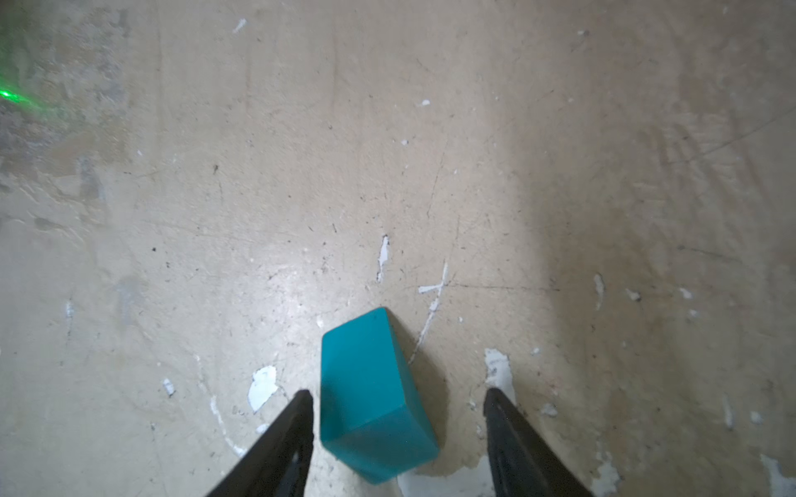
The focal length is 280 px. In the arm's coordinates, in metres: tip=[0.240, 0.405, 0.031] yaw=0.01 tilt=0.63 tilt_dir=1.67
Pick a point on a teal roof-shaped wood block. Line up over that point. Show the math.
Teal roof-shaped wood block: at (370, 396)
Spot straight below the gripper: (393, 406)
Error right in the image ≈ -0.007 m
Error up in the image ≈ 0.005 m
Image right, in the arm's axes = (cos(yaw), sin(yaw)) = (cos(0.01), sin(0.01)) = (1.000, 0.010)
Image up, in the arm's axes = (-sin(yaw), cos(yaw)) = (-0.010, 1.000)
Move = error right × image right + error up × image up = -0.007 × (1.000, 0.010) + 0.005 × (-0.010, 1.000) = (-0.007, 0.005) m
Goal = tip + move = (0.240, 0.405) + (-0.007, 0.005) = (0.233, 0.410) m
Length of the move = √((-0.007)² + 0.005²) = 0.009 m
Lined up to begin with (within 0.02 m)? 0.009 < 0.02, so yes
